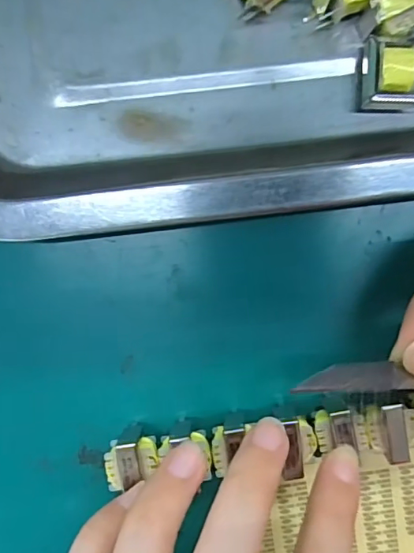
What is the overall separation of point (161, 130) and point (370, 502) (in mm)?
154

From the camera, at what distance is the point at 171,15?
175 millimetres

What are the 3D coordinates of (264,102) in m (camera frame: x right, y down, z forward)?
(0.020, -0.059, 0.178)

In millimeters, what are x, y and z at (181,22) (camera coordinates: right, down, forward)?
(-8, -83, 175)

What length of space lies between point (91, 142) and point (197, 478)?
0.114 metres

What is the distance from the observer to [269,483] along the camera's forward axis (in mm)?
136

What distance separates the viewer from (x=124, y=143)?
0.178m

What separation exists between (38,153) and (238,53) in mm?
75

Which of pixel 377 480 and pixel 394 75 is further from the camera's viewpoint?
pixel 377 480

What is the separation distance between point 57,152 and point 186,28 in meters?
0.059

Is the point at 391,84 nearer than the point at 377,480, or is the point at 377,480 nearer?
the point at 391,84

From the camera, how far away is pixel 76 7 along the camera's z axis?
175 millimetres

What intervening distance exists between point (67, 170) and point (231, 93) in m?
0.061

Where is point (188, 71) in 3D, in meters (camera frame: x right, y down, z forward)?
(-0.006, -0.068, 0.176)

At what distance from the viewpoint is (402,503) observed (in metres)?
0.185

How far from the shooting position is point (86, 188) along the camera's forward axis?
17.4 centimetres

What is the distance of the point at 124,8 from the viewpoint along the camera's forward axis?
0.175 m

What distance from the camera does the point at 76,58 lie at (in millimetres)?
176

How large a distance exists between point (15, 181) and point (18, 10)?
2.21 inches

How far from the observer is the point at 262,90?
0.579 ft
